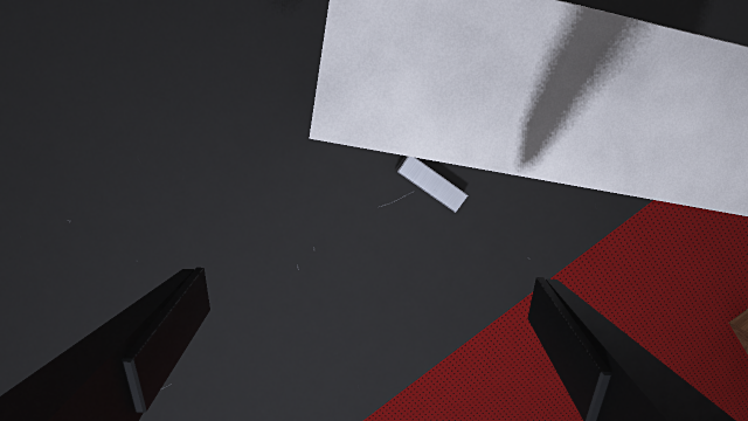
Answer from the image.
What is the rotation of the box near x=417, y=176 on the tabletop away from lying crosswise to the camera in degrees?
35

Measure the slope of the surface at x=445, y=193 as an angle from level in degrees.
0

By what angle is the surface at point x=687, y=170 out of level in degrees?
0

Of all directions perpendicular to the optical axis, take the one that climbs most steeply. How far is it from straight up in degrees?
76

